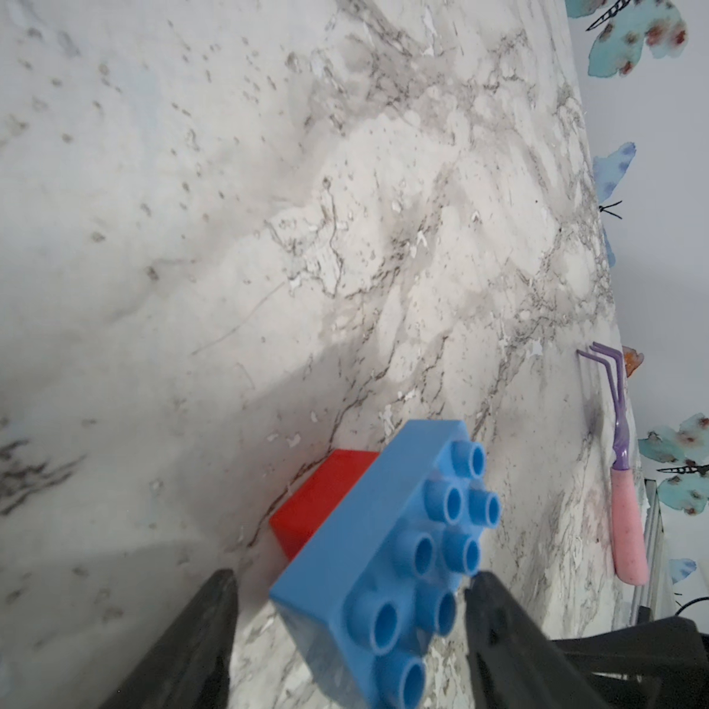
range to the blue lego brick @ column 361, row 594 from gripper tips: 2.2cm.
